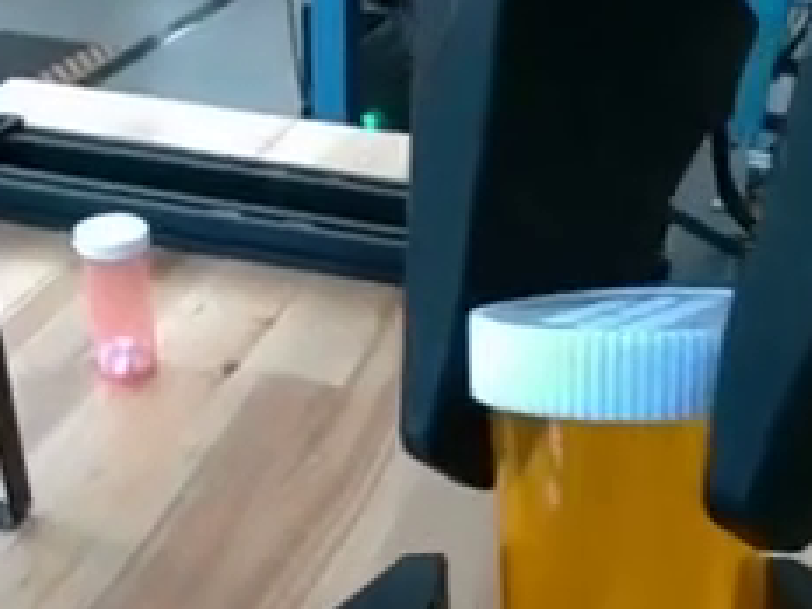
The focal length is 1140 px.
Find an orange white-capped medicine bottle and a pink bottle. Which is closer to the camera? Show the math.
Orange white-capped medicine bottle: at (628, 579), depth ≈ 8.7 cm
Pink bottle: at (113, 232), depth ≈ 42.5 cm
Comparison: 8.7 < 42.5
Closer to the camera: orange white-capped medicine bottle
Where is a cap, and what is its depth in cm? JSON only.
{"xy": [582, 355], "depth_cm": 8.2}
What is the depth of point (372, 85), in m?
1.707
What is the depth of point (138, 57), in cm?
292.2
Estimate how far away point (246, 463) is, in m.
0.411
